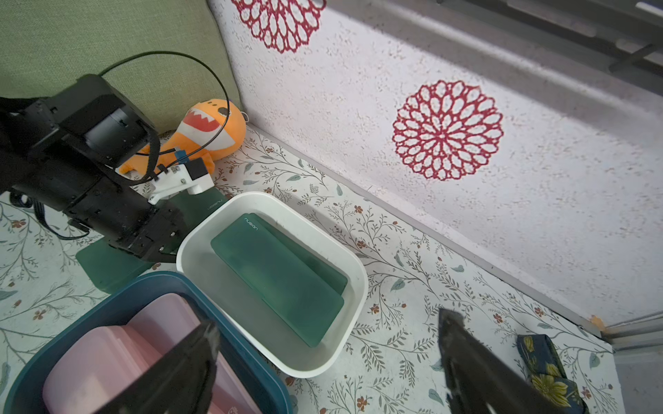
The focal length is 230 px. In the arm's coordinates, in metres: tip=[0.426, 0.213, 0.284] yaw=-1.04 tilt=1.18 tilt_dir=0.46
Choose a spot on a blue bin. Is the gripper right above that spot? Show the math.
Blue bin: at (114, 312)
Spot straight below the gripper: (293, 387)
Gap right in the image ≈ -0.222 m
Gap up in the image ≈ 0.058 m
Image right, in the arm's axes = (cos(yaw), sin(yaw)) = (cos(-1.04), sin(-1.04)) = (0.506, -0.862)
Image up, in the arm's axes = (-sin(yaw), cos(yaw)) = (0.862, 0.506)
Move = gap right × image right + gap up × image up = -0.222 × (0.506, -0.862) + 0.058 × (0.862, 0.506) = (-0.062, 0.221) m
Goal = tip + move = (0.426, 0.213) + (-0.062, 0.221) = (0.364, 0.434) m
Distance to move = √((-0.062)² + 0.221²) = 0.230 m
Lined up (within 0.02 m)? 0.230 ≥ 0.02, so no
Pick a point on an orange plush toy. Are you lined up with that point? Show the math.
Orange plush toy: at (201, 124)
Spot straight below the gripper: (293, 387)
Gap right in the image ≈ -0.212 m
Gap up in the image ≈ 0.348 m
Image right, in the arm's axes = (cos(yaw), sin(yaw)) = (cos(-1.04), sin(-1.04)) = (0.506, -0.862)
Image up, in the arm's axes = (-sin(yaw), cos(yaw)) = (0.862, 0.506)
Move = gap right × image right + gap up × image up = -0.212 × (0.506, -0.862) + 0.348 × (0.862, 0.506) = (0.193, 0.359) m
Goal = tip + move = (0.426, 0.213) + (0.193, 0.359) = (0.619, 0.572) m
Distance to move = √(0.193² + 0.359²) = 0.408 m
Lined up (within 0.02 m)? 0.408 ≥ 0.02, so no
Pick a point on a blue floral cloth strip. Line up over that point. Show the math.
Blue floral cloth strip: at (558, 388)
Spot straight below the gripper: (293, 387)
Gap right in the image ≈ 0.350 m
Gap up in the image ≈ 0.004 m
Image right, in the arm's axes = (cos(yaw), sin(yaw)) = (cos(-1.04), sin(-1.04)) = (0.506, -0.862)
Image up, in the arm's axes = (-sin(yaw), cos(yaw)) = (0.862, 0.506)
Move = gap right × image right + gap up × image up = 0.350 × (0.506, -0.862) + 0.004 × (0.862, 0.506) = (0.181, -0.300) m
Goal = tip + move = (0.426, 0.213) + (0.181, -0.300) = (0.607, -0.087) m
Distance to move = √(0.181² + (-0.300)²) = 0.350 m
Lined up before the move (within 0.02 m)? 0.350 ≥ 0.02, so no
